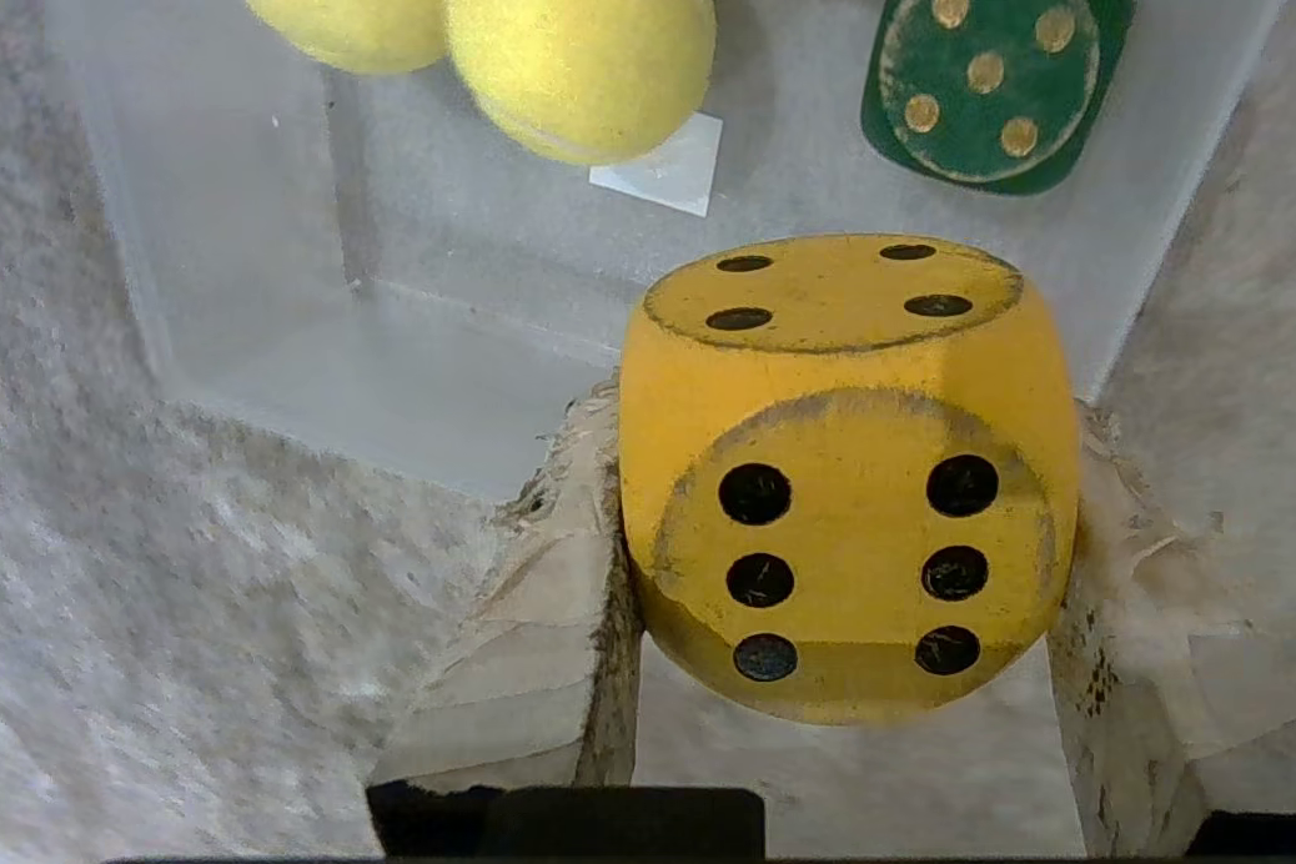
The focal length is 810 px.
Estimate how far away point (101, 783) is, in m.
0.624
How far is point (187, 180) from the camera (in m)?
0.238
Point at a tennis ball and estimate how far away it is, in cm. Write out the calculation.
Location: (583, 70)
Edges: (466, 82), (707, 82)
Apparent size = 707 - 466 = 241 px
Physical size ~ 6.2 cm
Depth = focal length * physical size / apparent size = 810 * 6.2 / 241 = 20.8 cm
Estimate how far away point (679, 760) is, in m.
0.409
